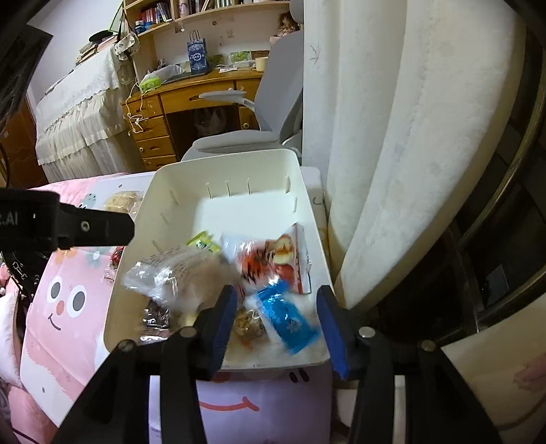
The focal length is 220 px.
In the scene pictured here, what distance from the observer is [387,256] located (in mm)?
113

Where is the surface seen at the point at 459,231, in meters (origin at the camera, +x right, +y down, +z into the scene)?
(0.286, 0.010, 0.241)

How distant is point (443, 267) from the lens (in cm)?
25.2

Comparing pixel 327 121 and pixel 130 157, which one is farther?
pixel 130 157

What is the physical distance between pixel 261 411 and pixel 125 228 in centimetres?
23.8

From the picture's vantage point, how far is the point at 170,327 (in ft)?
0.659

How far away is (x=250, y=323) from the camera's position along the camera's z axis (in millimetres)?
228

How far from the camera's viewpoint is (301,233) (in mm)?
295

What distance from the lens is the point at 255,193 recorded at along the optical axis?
16.12 inches

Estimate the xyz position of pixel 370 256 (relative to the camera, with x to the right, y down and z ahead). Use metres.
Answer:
(0.066, 0.023, 0.136)

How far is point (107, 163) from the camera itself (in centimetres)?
130.4

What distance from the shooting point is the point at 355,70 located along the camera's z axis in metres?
0.137

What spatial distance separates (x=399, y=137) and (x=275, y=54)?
910 mm

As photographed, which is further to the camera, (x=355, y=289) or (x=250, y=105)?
(x=250, y=105)

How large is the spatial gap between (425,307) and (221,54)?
183.3 centimetres

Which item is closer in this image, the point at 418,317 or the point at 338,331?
the point at 338,331

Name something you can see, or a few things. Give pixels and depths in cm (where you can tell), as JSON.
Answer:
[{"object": "clear wrapped snack", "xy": [179, 273]}, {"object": "white bin", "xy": [144, 216], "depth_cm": 28.6}, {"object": "blue candy pack", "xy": [286, 316]}]

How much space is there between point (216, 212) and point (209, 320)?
1.040ft
